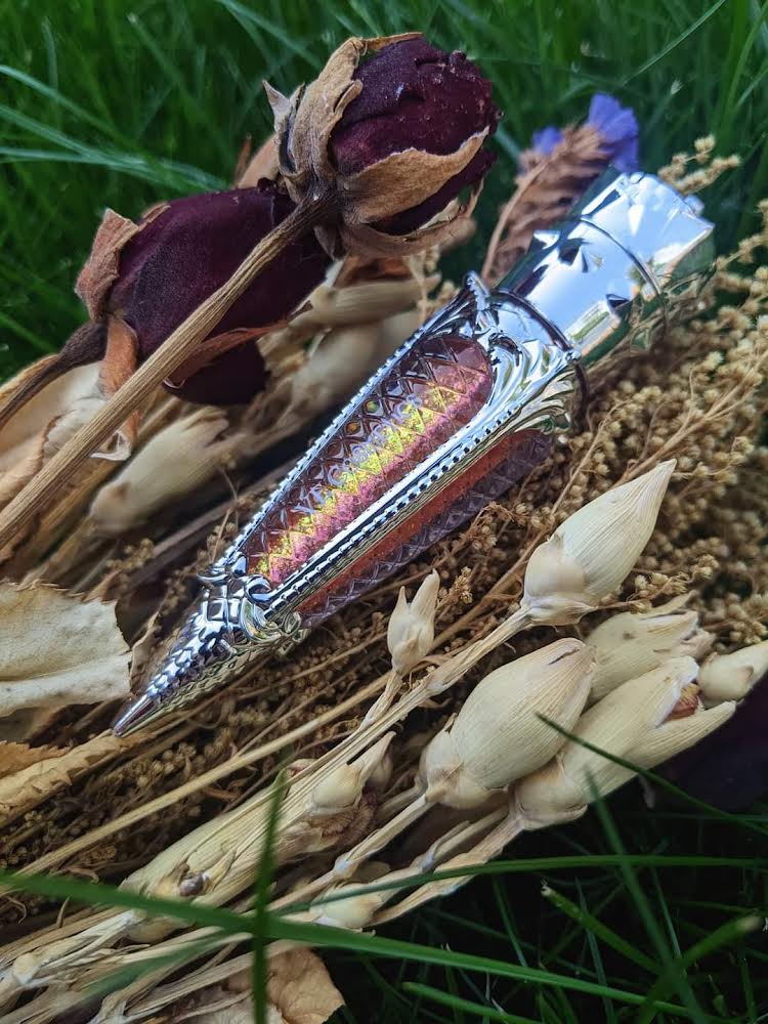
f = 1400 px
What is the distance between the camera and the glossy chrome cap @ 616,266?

Somewhere near 20 cm.

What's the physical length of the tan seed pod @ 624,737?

Looks like 3 cm.

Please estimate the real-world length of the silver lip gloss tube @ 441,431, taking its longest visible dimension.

11 cm or so.

